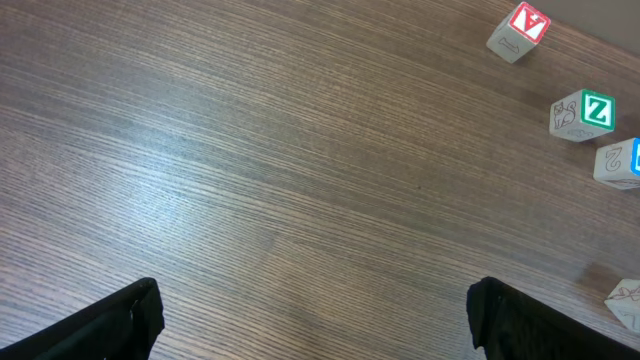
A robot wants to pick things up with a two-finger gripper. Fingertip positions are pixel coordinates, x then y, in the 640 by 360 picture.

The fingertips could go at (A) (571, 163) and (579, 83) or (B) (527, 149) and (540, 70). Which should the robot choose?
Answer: A

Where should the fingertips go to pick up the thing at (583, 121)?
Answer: [[529, 103], [611, 135]]

